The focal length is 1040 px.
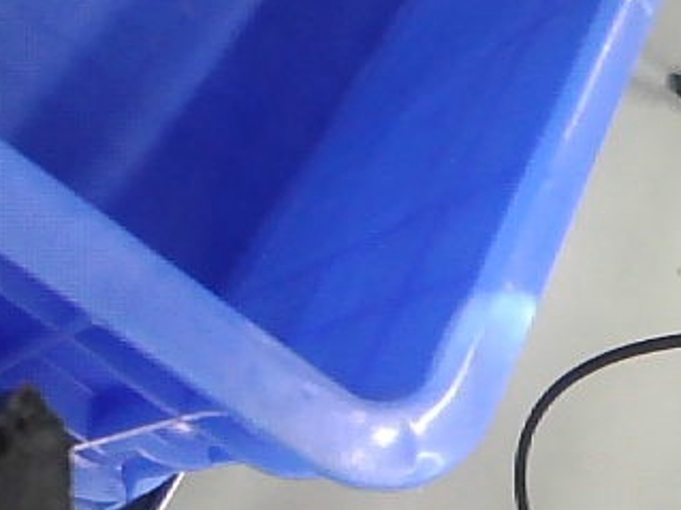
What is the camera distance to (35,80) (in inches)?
13.59

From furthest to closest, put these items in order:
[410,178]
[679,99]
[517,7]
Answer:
1. [679,99]
2. [517,7]
3. [410,178]

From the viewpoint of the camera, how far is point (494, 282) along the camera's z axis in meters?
0.207

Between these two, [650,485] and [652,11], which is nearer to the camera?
[652,11]

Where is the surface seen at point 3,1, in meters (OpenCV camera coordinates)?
(-0.109, -0.083, 0.347)

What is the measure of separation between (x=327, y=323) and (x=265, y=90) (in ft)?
0.509

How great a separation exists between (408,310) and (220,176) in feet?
0.539

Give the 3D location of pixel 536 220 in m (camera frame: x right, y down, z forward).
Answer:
(0.041, -0.007, 0.217)

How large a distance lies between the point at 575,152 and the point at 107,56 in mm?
192

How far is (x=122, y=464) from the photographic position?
0.283 meters

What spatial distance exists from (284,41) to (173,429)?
213 mm

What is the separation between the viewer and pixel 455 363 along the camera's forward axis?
19.6 centimetres

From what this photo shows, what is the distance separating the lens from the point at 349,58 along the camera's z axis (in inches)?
16.23

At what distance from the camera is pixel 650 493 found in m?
1.367

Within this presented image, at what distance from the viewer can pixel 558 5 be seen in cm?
27.7

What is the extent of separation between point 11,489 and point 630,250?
147.3 centimetres

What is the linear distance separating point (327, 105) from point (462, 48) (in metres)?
0.089

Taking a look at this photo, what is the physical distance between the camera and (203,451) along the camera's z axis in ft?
0.809

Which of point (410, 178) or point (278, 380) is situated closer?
point (278, 380)

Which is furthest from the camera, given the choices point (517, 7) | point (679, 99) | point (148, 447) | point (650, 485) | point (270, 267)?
point (679, 99)

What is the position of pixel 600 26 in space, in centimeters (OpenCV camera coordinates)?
(6.2, -5.4, 24.5)

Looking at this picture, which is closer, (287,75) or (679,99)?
(287,75)

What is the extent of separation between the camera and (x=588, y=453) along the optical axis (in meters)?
1.343
